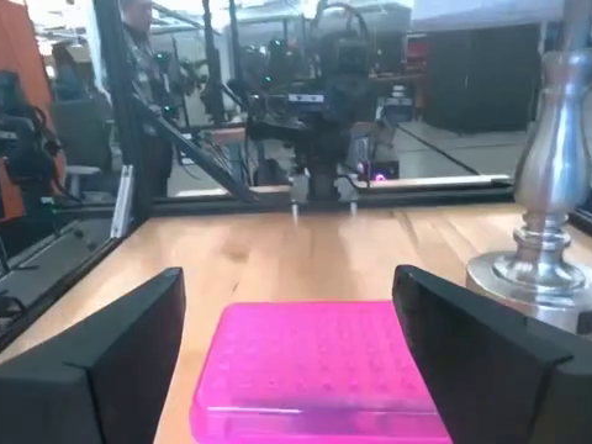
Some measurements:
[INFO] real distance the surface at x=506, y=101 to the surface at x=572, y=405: 471cm
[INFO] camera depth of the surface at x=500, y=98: 412cm
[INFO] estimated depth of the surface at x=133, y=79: 68cm
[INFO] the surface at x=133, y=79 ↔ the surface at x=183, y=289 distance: 70cm
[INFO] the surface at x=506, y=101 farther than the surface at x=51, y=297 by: 365cm
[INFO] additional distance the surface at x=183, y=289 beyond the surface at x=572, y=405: 4cm
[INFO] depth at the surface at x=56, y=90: 260cm
